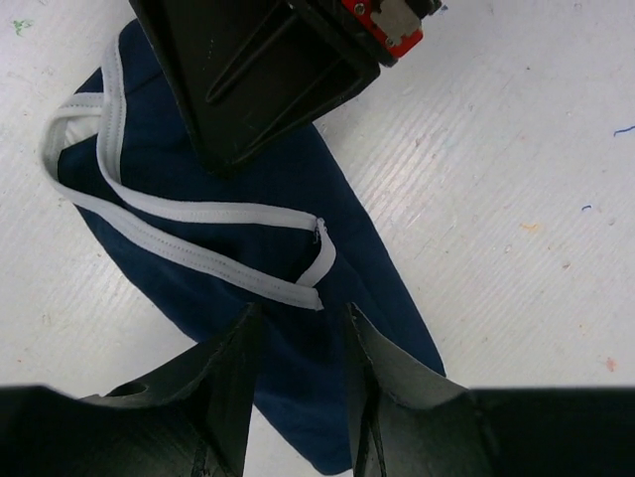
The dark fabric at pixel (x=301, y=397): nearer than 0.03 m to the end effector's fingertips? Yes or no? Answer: No.
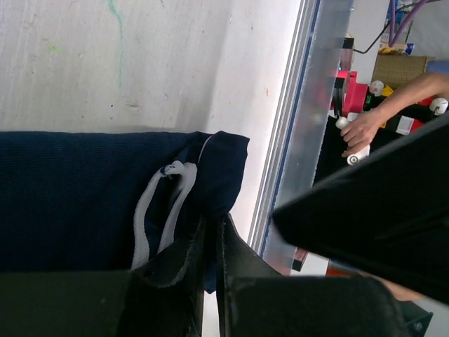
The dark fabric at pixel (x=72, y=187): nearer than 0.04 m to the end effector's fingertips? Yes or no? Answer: No.
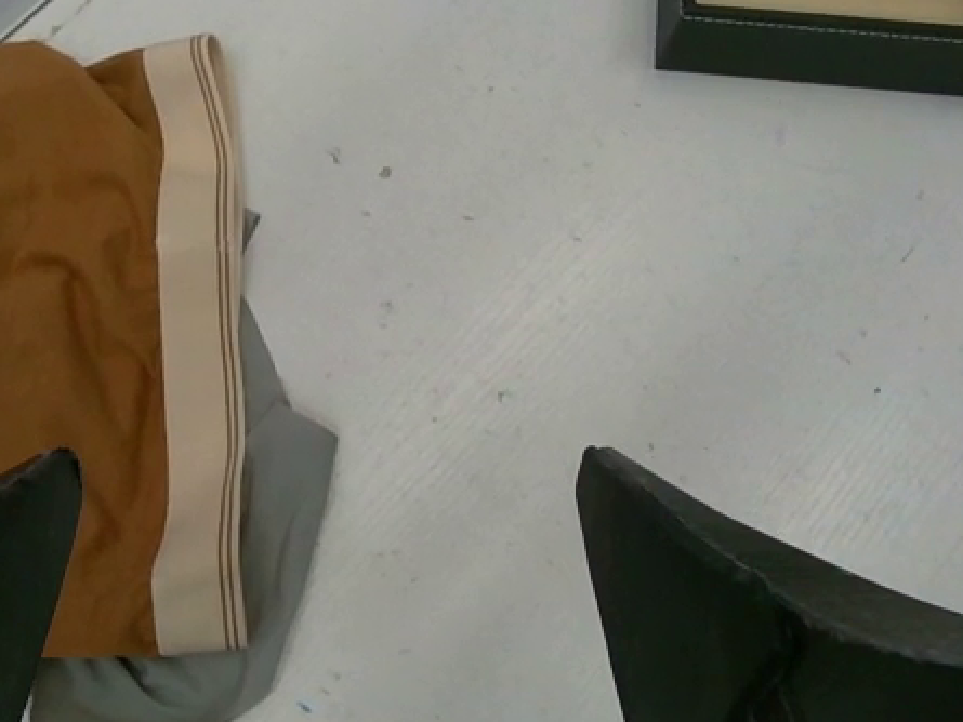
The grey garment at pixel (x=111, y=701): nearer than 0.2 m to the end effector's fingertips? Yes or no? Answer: No.
